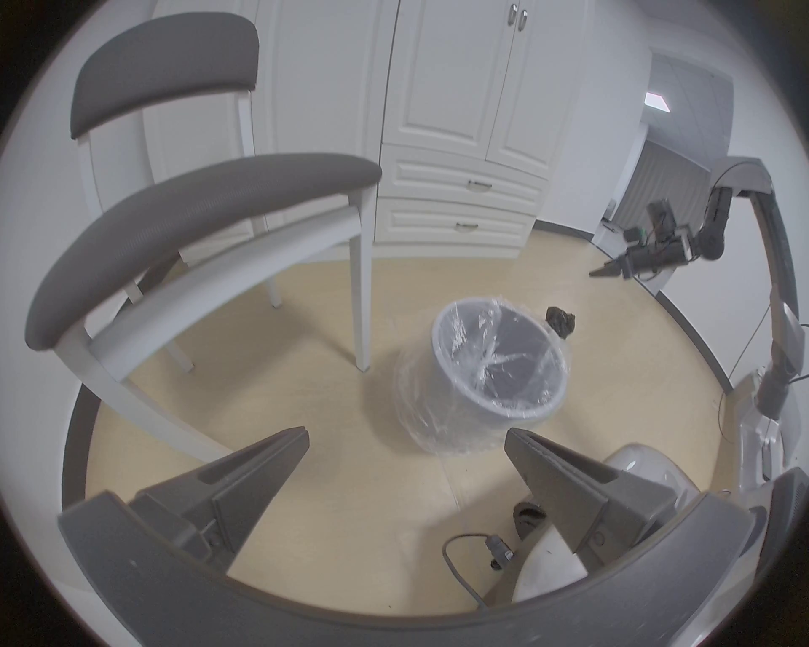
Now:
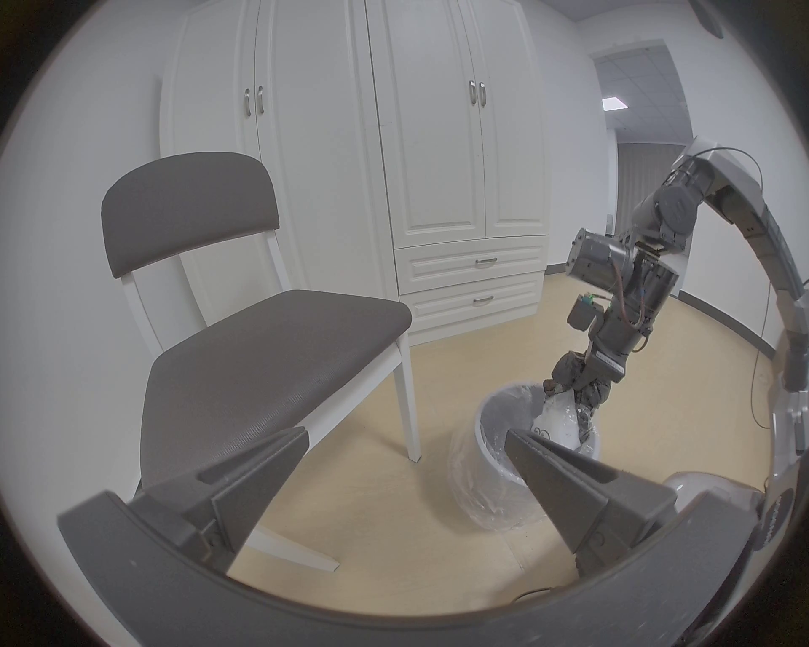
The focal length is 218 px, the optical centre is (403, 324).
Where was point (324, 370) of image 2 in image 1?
[249, 186]
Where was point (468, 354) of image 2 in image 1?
[438, 276]
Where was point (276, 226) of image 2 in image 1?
[251, 87]
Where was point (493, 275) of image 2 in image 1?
[483, 202]
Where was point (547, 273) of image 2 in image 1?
[536, 227]
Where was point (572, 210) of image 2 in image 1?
[580, 175]
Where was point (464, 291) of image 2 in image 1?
[449, 211]
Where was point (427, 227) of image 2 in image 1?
[424, 129]
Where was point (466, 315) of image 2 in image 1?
[445, 237]
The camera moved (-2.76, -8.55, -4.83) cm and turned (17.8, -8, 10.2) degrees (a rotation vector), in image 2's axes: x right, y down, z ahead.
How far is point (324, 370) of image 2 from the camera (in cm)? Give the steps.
In image 1: (249, 186)
Lens distortion: too large to triangulate
Depth by eye ≈ 21.3 cm
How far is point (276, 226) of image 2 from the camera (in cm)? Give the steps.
In image 1: (251, 87)
Lens distortion: too large to triangulate
Depth by eye ≈ 45.9 cm
